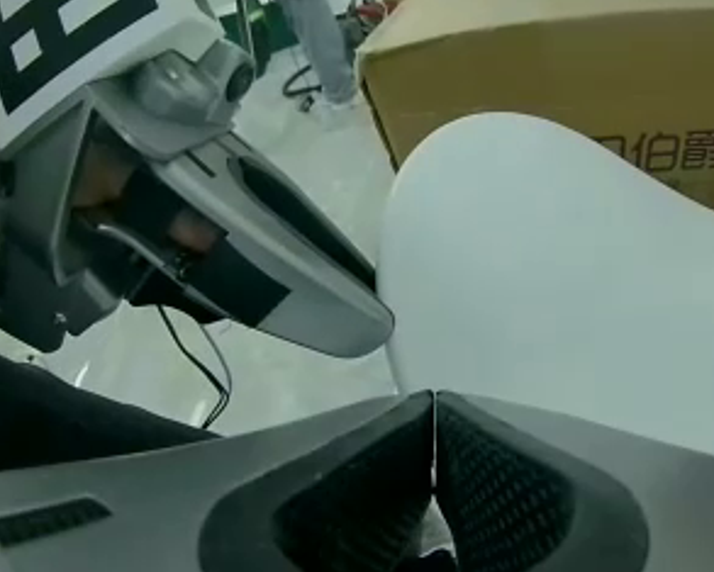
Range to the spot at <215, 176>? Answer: 11.5 centimetres.
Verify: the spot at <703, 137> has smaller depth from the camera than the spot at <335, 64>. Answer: Yes.
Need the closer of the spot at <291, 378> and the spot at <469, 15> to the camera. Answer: The spot at <469, 15>.
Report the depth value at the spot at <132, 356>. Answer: 127.3 centimetres.
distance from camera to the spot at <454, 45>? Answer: 40.0 centimetres.
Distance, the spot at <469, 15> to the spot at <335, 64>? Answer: 163.1 centimetres.
